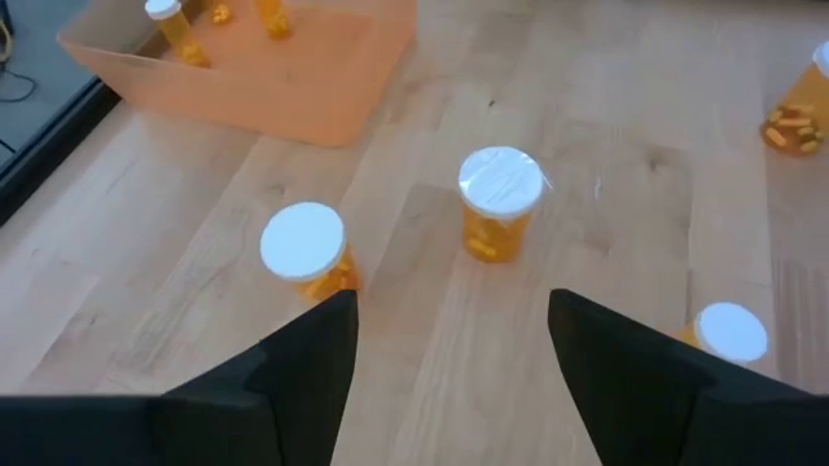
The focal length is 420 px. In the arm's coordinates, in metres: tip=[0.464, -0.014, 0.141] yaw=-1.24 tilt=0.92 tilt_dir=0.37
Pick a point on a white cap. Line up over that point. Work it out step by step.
White cap: at (303, 234)
Going straight down, the gripper lands at: (453, 411)
Gap right in the picture: about -0.076 m
Gap up in the picture: about 0.076 m
Picture right, in the arm's axes = (cos(yaw), sin(yaw)) = (cos(-1.24), sin(-1.24)) = (0.325, -0.946)
Picture up, in the arm's axes = (-sin(yaw), cos(yaw)) = (0.946, 0.325)
Move = gap right * picture right + gap up * picture up = -0.076 * (0.325, -0.946) + 0.076 * (0.946, 0.325) = (0.047, 0.097) m
New position = tip + move = (0.464, -0.014) + (0.047, 0.097) = (0.511, 0.083) m
Distance to move = sqrt(0.047^2 + 0.097^2) = 0.108 m
Lined up to begin with (within 0.02 m)? 0.108 >= 0.02, so no
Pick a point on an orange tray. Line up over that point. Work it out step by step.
Orange tray: at (292, 88)
Going straight down, the gripper lands at: (453, 411)
Gap right in the picture: about -0.102 m
Gap up in the picture: about 0.196 m
Picture right, in the arm's axes = (cos(yaw), sin(yaw)) = (cos(-1.24), sin(-1.24)) = (0.325, -0.946)
Picture up, in the arm's axes = (-sin(yaw), cos(yaw)) = (0.946, 0.325)
Move = gap right * picture right + gap up * picture up = -0.102 * (0.325, -0.946) + 0.196 * (0.946, 0.325) = (0.152, 0.160) m
New position = tip + move = (0.464, -0.014) + (0.152, 0.160) = (0.616, 0.146) m
Distance to move = sqrt(0.152^2 + 0.160^2) = 0.221 m
Lined up to begin with (within 0.02 m)? 0.221 >= 0.02, so no
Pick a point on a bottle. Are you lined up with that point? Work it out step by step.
Bottle: at (501, 176)
Going straight down, the gripper lands at: (453, 411)
Gap right in the picture: about 0.030 m
Gap up in the picture: about 0.106 m
Picture right, in the arm's axes = (cos(yaw), sin(yaw)) = (cos(-1.24), sin(-1.24)) = (0.325, -0.946)
Picture up, in the arm's axes = (-sin(yaw), cos(yaw)) = (0.946, 0.325)
Move = gap right * picture right + gap up * picture up = 0.030 * (0.325, -0.946) + 0.106 * (0.946, 0.325) = (0.110, 0.006) m
New position = tip + move = (0.464, -0.014) + (0.110, 0.006) = (0.574, -0.008) m
Distance to move = sqrt(0.110^2 + 0.006^2) = 0.110 m
Lined up (within 0.02 m)? 0.110 >= 0.02, so no
